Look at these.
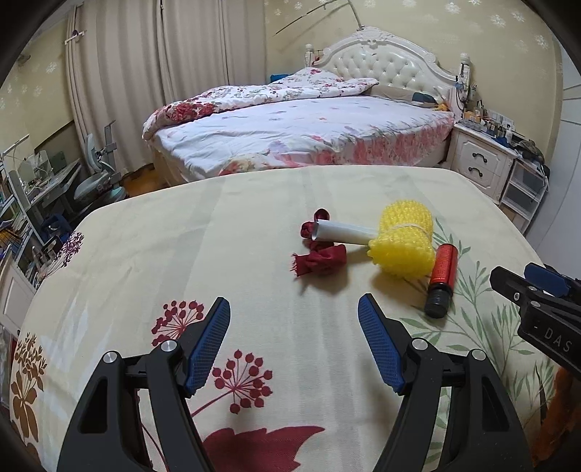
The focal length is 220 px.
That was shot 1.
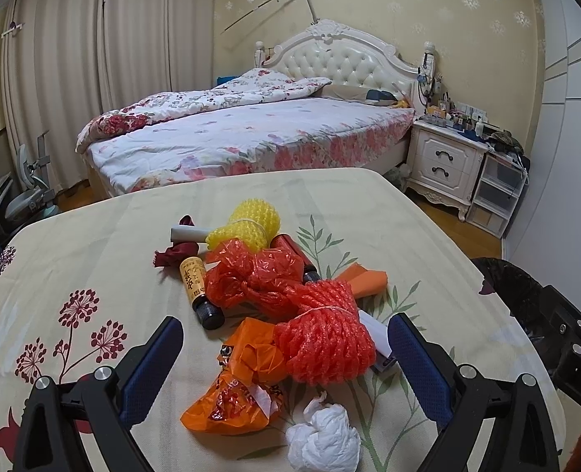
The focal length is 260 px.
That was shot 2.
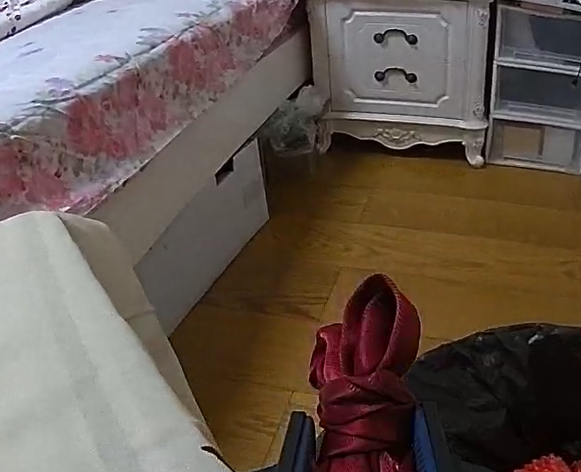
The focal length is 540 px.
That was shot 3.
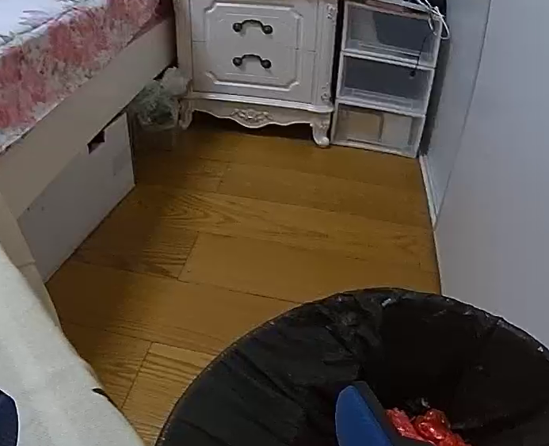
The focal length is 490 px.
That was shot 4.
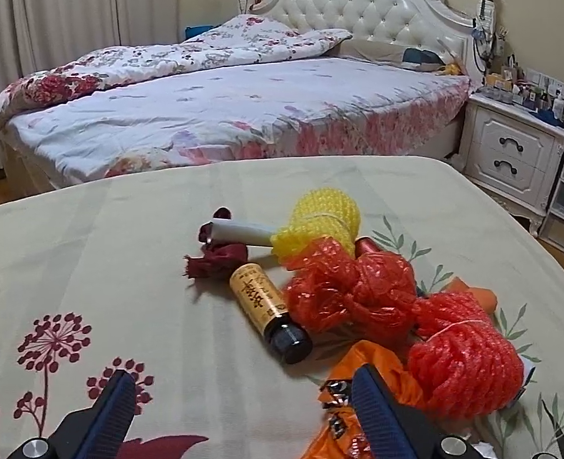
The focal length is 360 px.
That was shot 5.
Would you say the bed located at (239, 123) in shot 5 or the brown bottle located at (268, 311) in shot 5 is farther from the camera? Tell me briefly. the bed
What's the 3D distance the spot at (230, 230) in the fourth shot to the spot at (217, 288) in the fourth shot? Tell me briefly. Roughly 21.5cm in a straight line.
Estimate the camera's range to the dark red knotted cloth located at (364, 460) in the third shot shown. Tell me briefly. Maybe 10.2cm.
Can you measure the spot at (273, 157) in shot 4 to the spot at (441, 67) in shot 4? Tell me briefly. About 65.7cm.
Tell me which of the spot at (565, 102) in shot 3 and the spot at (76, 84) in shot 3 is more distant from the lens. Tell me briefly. The spot at (565, 102) in shot 3.
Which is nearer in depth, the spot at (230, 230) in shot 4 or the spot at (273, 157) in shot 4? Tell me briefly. the spot at (230, 230) in shot 4
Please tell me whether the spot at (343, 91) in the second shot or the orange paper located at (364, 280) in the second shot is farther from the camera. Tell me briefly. The spot at (343, 91) in the second shot lies farther out.
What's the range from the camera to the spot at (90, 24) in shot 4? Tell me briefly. It's roughly 98.1cm from the lens.
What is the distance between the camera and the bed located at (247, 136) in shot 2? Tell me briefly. The depth is 69.3cm.
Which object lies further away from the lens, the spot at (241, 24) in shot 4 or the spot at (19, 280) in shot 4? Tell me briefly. I think the spot at (241, 24) in shot 4.
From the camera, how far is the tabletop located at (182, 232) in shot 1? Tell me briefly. I'd estimate 23.9cm.
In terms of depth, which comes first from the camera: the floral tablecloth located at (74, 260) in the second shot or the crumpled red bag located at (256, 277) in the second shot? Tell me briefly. Closer: the crumpled red bag
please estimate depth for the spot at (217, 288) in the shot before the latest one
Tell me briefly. I'd say 110.1cm.
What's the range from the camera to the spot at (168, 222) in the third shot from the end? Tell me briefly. Its depth is about 103.1cm.
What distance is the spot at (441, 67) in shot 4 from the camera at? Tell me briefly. 151.7cm.
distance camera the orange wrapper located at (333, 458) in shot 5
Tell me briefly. About 12.5cm from the camera.
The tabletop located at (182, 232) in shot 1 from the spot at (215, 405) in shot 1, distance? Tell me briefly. Estimated: 19.2cm.
